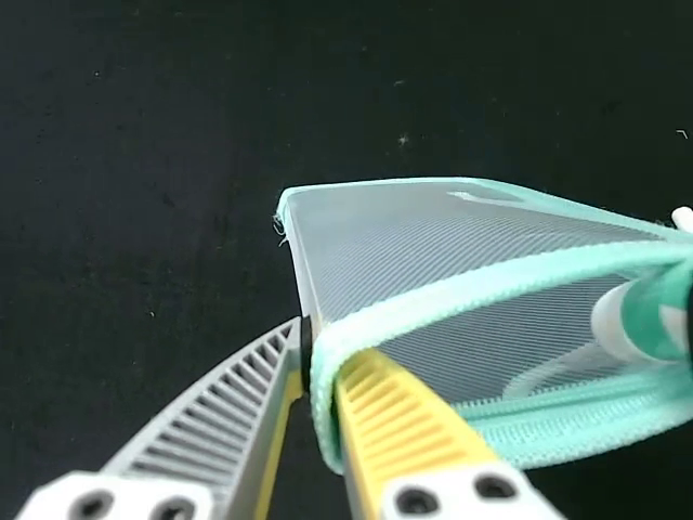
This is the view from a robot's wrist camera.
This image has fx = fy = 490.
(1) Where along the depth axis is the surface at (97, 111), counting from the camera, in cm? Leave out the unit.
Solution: 28.5
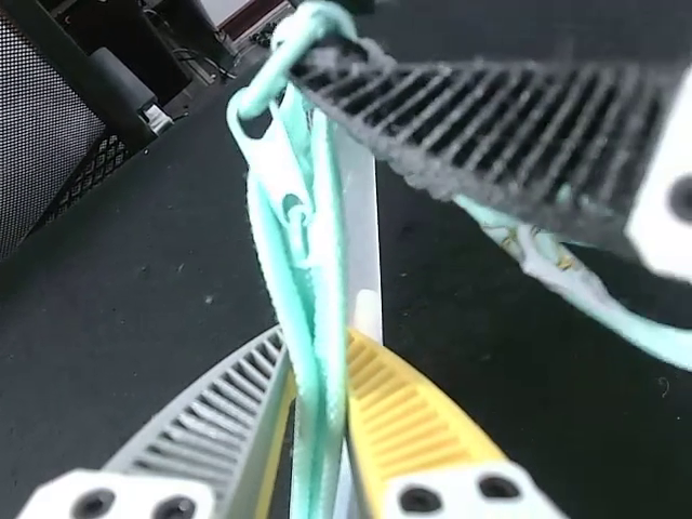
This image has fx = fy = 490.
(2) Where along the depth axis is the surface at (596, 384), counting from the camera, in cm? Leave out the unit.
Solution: 24.2
